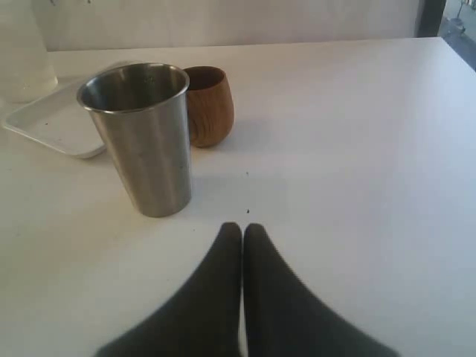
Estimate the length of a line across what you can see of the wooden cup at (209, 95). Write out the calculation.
True size ≈ 9.0 cm
Opposite edges: (207, 66), (213, 145)
Size in the image = √((213 - 207)² + (145 - 66)²) = 79 px
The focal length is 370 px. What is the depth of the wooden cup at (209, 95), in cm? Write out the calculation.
Distance from the camera = focal length · true size / size in the image = 370 · 9.0 / 79 = 42.2 cm
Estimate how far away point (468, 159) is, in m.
0.38
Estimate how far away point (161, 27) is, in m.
0.72
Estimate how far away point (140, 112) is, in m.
0.26
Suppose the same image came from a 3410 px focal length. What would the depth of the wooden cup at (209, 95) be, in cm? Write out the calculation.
Distance from the camera = focal length · true size / size in the image = 3410 · 9.0 / 79 = 388.5 cm
